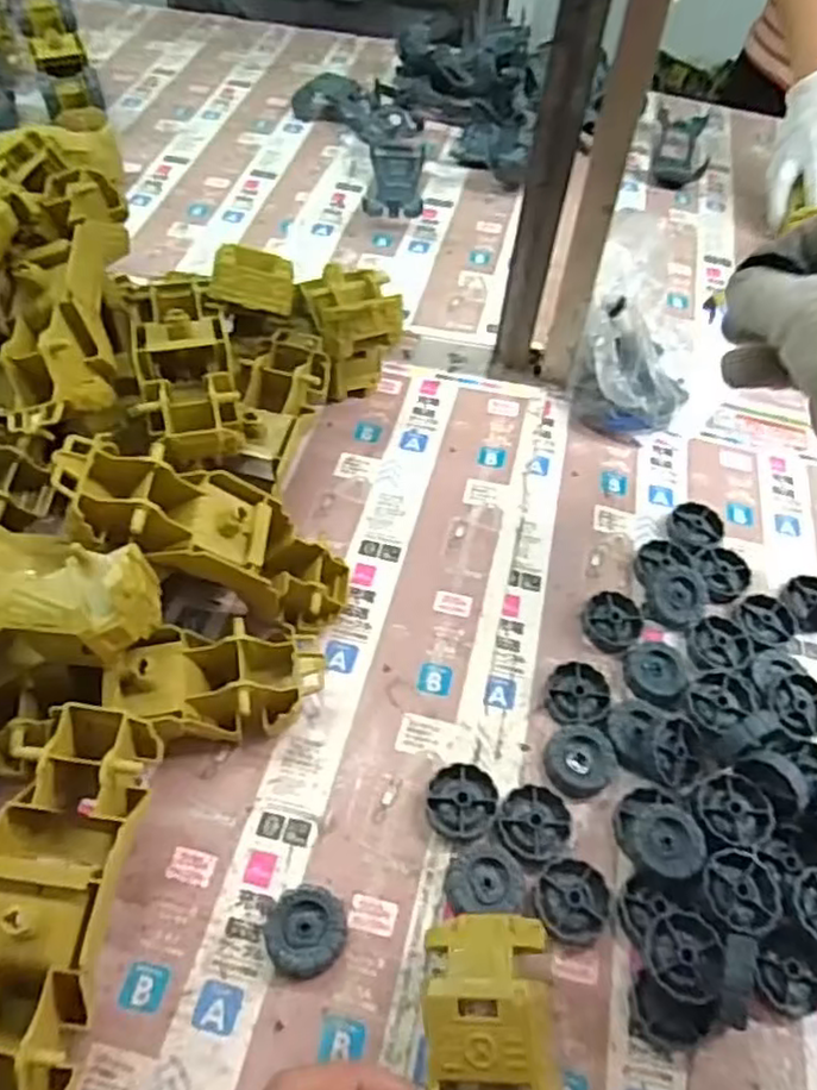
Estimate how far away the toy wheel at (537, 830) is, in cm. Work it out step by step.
Opposite edges: (532, 784), (532, 867)
True size ≈ 4.4 cm
Size in pixels = 867 − 784 = 83 px
Focal length ≈ 790 px
Depth = focal length × true size / size in pixels = 790 × 4.4 / 83 = 41.9 cm
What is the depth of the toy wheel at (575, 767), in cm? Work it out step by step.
Opposite edges: (542, 761), (617, 761)
True size ≈ 4.1 cm
Size in pixels = 617 − 542 = 75 px
Depth = focal length × true size / size in pixels = 790 × 4.1 / 75 = 43.2 cm
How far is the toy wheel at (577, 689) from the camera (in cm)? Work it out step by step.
Opposite edges: (544, 694), (611, 694)
True size ≈ 4.0 cm
Size in pixels = 611 − 544 = 67 px
Depth = focal length × true size / size in pixels = 790 × 4.0 / 67 = 47.2 cm
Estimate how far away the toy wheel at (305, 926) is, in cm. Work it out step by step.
Opposite edges: (305, 884), (305, 981)
True size ≈ 4.6 cm
Size in pixels = 981 − 884 = 97 px
Depth = focal length × true size / size in pixels = 790 × 4.6 / 97 = 37.5 cm
